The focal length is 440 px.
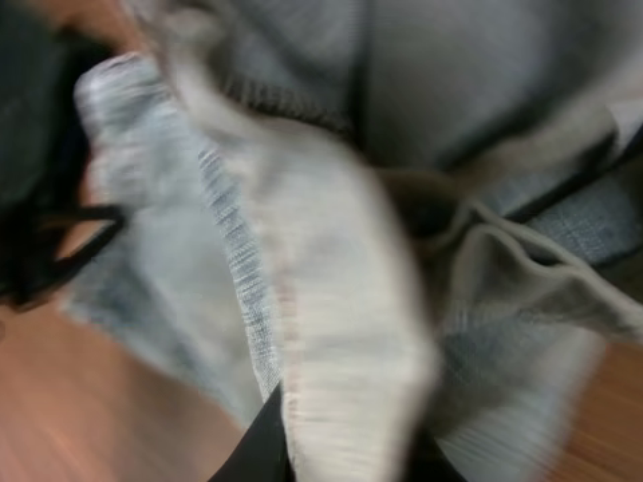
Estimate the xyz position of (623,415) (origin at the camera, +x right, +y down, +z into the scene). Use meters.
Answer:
(0.115, 0.067, 0.158)

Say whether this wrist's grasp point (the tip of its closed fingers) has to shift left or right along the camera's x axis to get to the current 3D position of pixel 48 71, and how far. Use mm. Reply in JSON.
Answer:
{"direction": "left", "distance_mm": 265}

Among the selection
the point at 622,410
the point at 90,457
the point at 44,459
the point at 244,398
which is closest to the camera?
the point at 622,410

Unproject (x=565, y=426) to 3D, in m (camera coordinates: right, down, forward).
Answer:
(0.097, 0.074, 0.167)

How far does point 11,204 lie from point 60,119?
0.160 meters

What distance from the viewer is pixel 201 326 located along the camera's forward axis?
0.295 m

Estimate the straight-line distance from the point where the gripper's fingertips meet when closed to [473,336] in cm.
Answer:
11.3

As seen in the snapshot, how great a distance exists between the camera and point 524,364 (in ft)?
0.567

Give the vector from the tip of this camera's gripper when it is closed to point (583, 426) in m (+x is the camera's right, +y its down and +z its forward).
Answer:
(0.099, 0.039, 0.070)

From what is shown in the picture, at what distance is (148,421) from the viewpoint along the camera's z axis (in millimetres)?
336

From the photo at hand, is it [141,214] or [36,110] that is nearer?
[141,214]

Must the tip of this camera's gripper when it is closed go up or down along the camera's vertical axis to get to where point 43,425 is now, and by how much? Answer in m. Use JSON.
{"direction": "down", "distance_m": 0.145}

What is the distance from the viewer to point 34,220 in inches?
12.36

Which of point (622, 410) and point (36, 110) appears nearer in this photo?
point (622, 410)

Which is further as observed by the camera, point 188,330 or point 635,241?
point 188,330

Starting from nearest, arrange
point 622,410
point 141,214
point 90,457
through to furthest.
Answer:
point 622,410
point 141,214
point 90,457

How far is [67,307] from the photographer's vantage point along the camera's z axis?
40.8 cm

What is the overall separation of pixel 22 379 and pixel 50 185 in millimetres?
213

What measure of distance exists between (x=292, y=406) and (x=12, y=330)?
0.551 metres

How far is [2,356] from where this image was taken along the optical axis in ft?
1.689

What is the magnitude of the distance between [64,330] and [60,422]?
85mm

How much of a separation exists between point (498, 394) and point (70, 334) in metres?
0.399

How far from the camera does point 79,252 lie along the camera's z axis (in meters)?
0.320

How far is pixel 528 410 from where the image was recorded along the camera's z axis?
6.62 inches

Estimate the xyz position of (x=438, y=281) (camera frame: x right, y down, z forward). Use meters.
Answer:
(0.054, 0.019, 0.195)

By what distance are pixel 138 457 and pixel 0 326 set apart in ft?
1.027

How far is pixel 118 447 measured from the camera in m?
0.354
